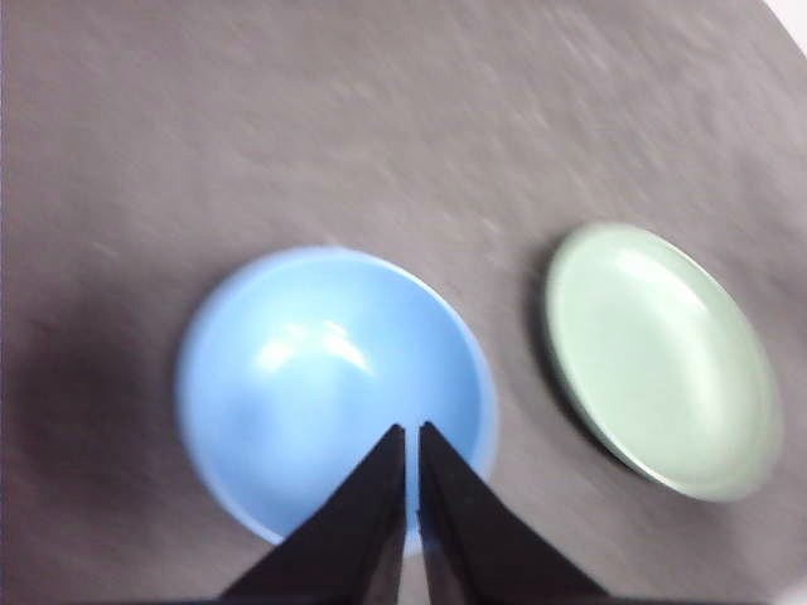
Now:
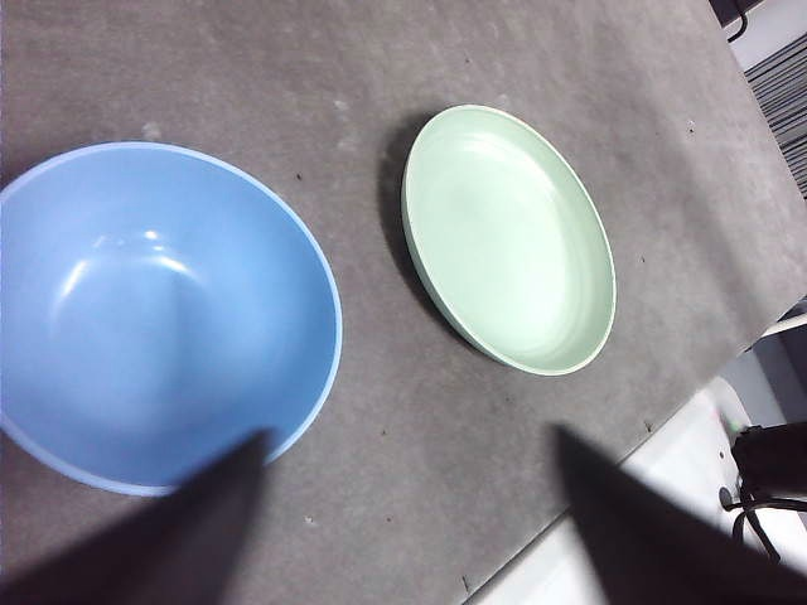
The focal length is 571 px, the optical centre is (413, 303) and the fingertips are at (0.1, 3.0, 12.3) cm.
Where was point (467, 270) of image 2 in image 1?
[609, 382]
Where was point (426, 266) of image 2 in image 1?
[573, 375]
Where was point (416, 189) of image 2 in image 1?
[565, 304]
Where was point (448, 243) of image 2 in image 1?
[591, 355]
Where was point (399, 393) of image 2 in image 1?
[535, 497]
